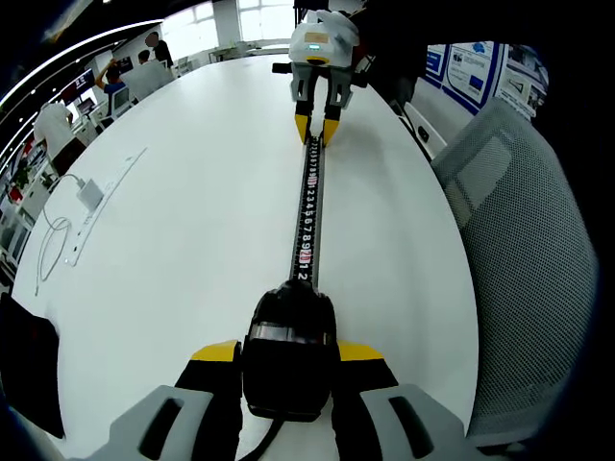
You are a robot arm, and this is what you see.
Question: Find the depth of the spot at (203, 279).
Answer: Depth: 18.4 centimeters.

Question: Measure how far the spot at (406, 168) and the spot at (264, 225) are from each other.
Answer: Approximately 23.5 centimeters.

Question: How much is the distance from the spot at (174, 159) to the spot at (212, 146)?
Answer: ~7.5 centimeters

